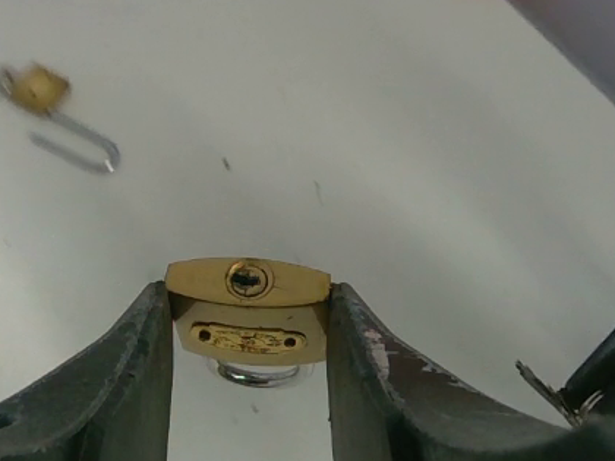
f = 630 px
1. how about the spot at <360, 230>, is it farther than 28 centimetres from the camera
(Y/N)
Y
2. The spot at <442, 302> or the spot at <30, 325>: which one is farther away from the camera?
The spot at <442, 302>
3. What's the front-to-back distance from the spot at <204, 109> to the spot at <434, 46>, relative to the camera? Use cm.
14.5 centimetres
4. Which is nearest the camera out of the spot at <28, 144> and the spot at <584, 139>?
The spot at <28, 144>
